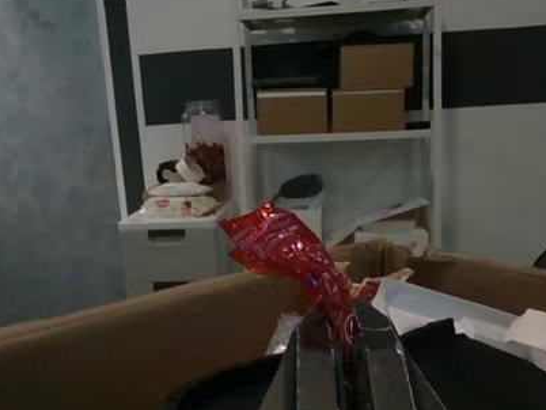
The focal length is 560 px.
Q: What's the camera depth reading for the red wrapper? Report lengths in centimeters.
A: 8.9 cm.
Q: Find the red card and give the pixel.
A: Not in the image.
